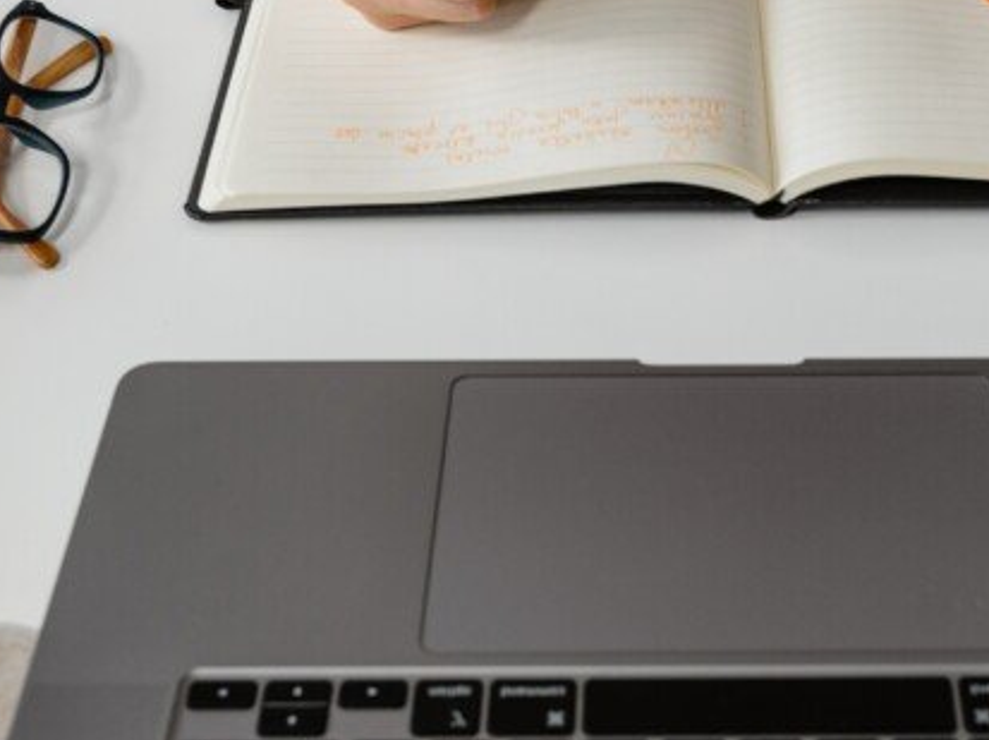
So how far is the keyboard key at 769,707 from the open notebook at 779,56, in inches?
Approximately 9.7 inches.

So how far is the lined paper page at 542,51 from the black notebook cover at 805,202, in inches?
Approximately 4.2 inches.

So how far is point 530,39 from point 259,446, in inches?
Approximately 7.0 inches.

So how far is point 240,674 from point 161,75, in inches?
Approximately 9.9 inches.

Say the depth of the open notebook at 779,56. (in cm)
Approximately 67.4 centimetres.

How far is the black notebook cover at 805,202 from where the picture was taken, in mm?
Approximately 641 millimetres.

